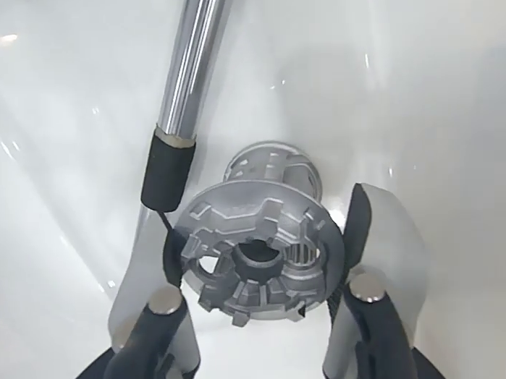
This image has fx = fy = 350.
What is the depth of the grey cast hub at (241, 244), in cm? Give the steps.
True size ≈ 4.8 cm
Opposite edges: (184, 266), (327, 212)
Size in pixels = √((327 - 184)² + (266 - 212)²) = 153 px
Distance from the camera = focal length · true size / size in pixels = 350 · 4.8 / 153 = 11.0 cm
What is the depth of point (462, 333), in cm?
20.4
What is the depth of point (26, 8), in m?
0.138
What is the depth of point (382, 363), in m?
0.070
